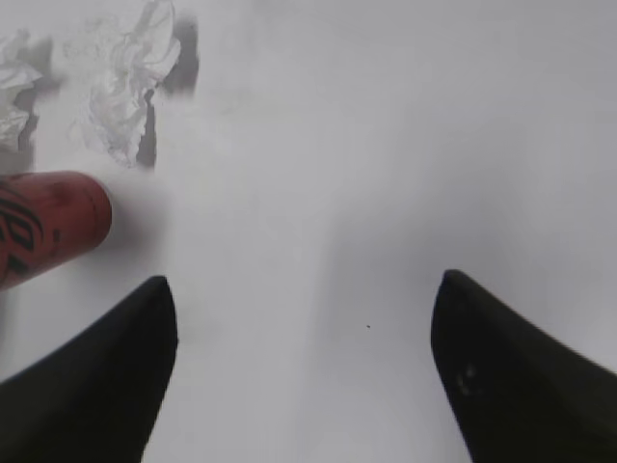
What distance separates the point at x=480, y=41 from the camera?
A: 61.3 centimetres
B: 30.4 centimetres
B: 30.4 centimetres
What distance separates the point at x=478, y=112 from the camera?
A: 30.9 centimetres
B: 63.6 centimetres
A: 30.9 centimetres
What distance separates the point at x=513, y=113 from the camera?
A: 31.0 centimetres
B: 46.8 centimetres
A: 31.0 centimetres
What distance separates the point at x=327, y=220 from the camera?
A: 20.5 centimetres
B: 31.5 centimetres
B: 31.5 centimetres
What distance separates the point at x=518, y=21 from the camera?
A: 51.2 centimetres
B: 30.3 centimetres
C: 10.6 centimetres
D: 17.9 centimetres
B: 30.3 centimetres
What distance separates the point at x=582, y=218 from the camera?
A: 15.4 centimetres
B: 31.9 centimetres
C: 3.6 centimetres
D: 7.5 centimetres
B: 31.9 centimetres
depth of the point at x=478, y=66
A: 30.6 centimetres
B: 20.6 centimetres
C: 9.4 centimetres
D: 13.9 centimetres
A: 30.6 centimetres
